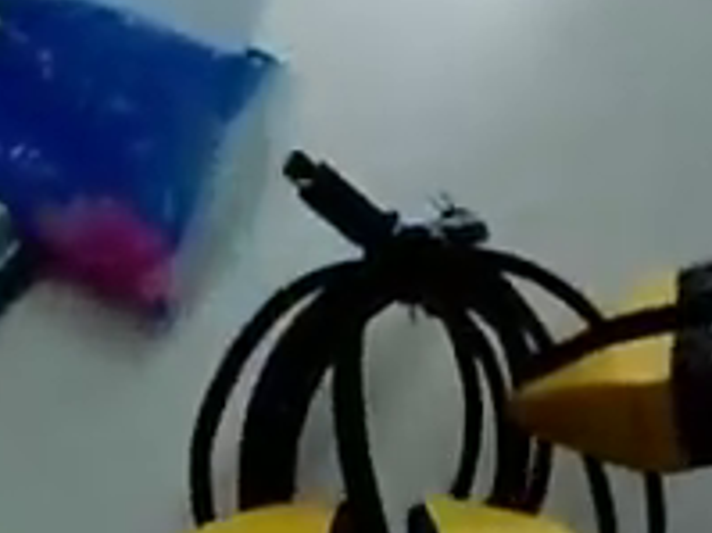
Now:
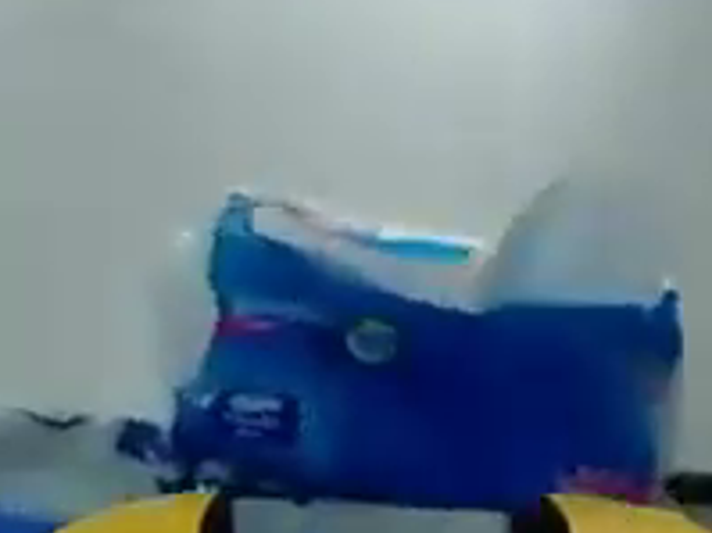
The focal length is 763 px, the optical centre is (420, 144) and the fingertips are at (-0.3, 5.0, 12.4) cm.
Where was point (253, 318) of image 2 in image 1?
out of view
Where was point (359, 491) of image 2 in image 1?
out of view
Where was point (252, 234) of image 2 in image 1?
out of view
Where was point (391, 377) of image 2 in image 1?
out of view
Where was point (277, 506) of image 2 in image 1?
out of view
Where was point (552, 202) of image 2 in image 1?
out of view
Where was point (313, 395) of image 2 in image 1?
out of view
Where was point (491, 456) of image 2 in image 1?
[19, 150]
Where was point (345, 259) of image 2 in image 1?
out of view
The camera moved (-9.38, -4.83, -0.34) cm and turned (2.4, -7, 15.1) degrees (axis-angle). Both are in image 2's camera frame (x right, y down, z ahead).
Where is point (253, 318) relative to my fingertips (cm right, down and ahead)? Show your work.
In image 1: out of view, so can't triangulate
Estimated depth ≈ 19.6 cm
Right of the camera ≈ -4.4 cm
Down from the camera ≈ 4.6 cm
Offset = (right, down, depth) − fingertips = (-4.4, 4.6, 19.6) − (-0.3, 5.0, 12.4) = (-4.1, -0.4, 7.2) cm
Between the fingers? no
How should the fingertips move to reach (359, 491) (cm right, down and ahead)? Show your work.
In image 1: out of view, so can't triangulate
Estimated depth ≈ 17.9 cm
Right of the camera ≈ -1.5 cm
Down from the camera ≈ 8.8 cm
Offset = (right, down, depth) − fingertips = (-1.5, 8.8, 17.9) − (-0.3, 5.0, 12.4) = (-1.2, 3.8, 5.5) cm
Between the fingers? no
